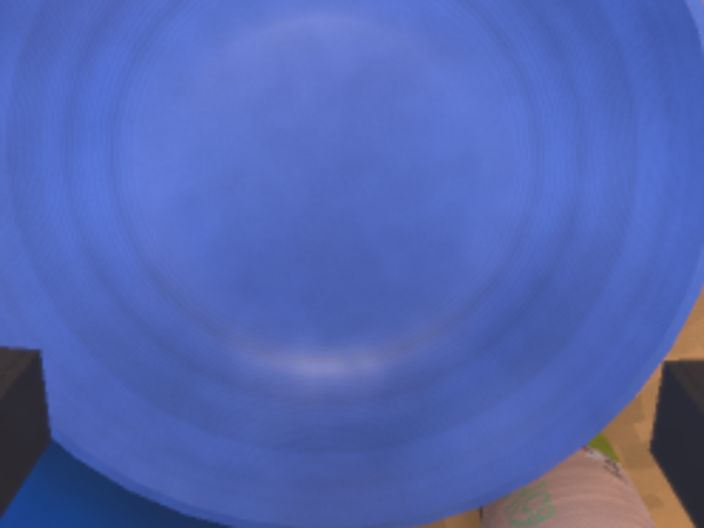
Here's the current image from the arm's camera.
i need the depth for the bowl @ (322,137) ~199 millimeters
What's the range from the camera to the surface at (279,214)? ~206 millimeters
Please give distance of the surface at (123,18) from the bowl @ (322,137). ~54 millimeters
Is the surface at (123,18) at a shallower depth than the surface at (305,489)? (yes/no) yes
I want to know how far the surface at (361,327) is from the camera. ~219 millimeters
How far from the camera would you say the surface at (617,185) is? ~191 millimeters
